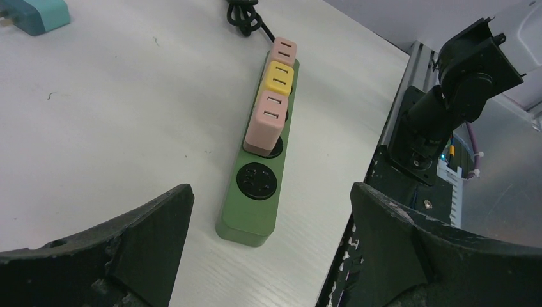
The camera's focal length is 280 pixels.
Question: Should a planner that only sees the right half of the picture be able to grasp the teal plug near column 38, row 16?
Answer: no

Question: If you cut out the pink USB plug near column 266, row 125 and the teal plug near column 38, row 16 and pasted them in a row reversing their left-to-right order, which would be leftmost, the pink USB plug near column 266, row 125 or the teal plug near column 38, row 16?
Answer: the pink USB plug

